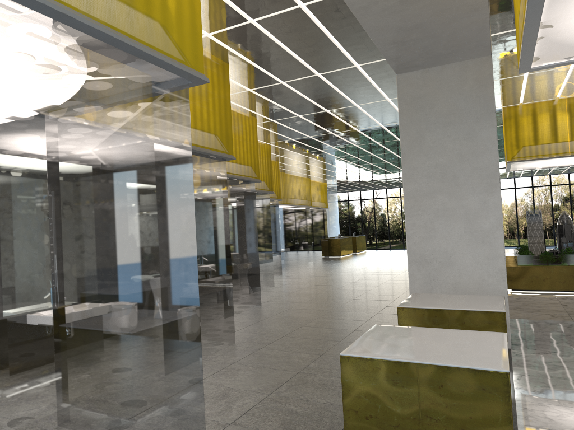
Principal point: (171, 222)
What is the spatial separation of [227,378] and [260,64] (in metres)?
6.54

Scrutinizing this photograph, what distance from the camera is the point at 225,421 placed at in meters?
5.85

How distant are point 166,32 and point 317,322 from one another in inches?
368

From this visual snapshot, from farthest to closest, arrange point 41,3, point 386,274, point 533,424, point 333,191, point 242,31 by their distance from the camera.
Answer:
point 333,191 → point 386,274 → point 242,31 → point 533,424 → point 41,3

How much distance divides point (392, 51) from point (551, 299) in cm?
1015

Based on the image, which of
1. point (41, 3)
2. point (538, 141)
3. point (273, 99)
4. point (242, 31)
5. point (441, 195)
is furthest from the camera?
point (538, 141)

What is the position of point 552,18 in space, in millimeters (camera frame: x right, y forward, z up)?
(3519, 4396, 1872)

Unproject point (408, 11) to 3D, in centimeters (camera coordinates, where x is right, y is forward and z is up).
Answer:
(341, 683, 301)

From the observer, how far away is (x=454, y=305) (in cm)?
672

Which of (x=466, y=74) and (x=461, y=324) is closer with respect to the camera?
(x=461, y=324)

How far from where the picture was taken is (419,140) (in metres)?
9.45

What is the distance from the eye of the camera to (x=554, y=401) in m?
6.04

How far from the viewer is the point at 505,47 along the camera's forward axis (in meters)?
9.90

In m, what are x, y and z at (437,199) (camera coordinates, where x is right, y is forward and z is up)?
(5.18, 9.28, 0.44)

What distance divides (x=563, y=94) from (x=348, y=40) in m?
9.32

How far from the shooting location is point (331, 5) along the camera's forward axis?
25.2ft

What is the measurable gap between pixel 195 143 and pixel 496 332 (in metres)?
5.53

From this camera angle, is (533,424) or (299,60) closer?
(533,424)

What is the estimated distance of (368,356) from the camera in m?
4.28

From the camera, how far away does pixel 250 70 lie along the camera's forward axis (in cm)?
1061

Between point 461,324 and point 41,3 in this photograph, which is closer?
point 41,3

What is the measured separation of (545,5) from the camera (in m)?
4.11

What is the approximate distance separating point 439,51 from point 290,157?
1523cm
